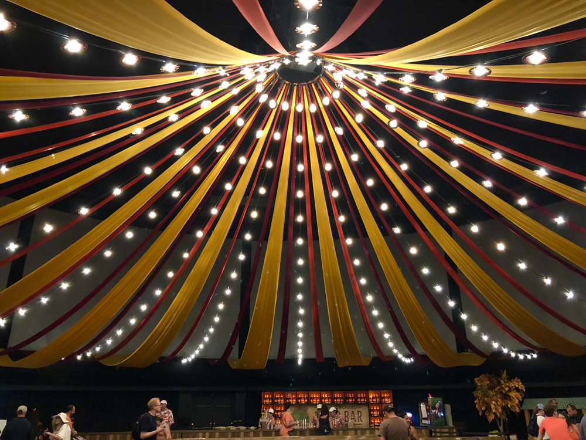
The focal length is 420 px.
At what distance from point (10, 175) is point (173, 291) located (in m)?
5.45

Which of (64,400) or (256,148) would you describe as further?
(64,400)

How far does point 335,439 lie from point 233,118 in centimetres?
434

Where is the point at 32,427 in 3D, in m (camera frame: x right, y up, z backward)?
(-4.29, -3.42, -6.98)

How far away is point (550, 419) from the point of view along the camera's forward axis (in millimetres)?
4520

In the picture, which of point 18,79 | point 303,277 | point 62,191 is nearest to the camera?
point 18,79

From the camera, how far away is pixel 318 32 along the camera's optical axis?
493 cm

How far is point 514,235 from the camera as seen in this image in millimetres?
9430

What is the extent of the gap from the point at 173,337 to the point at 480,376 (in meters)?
6.25

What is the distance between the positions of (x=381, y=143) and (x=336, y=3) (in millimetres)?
1699

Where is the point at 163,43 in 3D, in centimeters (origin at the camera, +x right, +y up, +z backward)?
(-104, 142, -342)

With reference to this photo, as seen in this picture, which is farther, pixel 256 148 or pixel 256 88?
pixel 256 148

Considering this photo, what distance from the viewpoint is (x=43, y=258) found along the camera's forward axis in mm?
8383

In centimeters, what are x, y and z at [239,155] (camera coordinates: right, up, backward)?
(-102, 122, -803)

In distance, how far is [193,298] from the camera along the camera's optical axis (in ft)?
22.1

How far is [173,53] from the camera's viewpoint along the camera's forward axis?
3650 millimetres

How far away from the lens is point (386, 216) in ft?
33.0

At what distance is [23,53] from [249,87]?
2.87 m

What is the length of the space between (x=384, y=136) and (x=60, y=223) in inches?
261

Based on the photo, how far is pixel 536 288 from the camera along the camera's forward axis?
8898mm

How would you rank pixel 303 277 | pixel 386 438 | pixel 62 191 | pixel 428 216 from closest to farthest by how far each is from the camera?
1. pixel 386 438
2. pixel 62 191
3. pixel 428 216
4. pixel 303 277

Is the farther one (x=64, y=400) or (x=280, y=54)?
(x=64, y=400)

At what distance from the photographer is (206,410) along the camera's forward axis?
953 cm
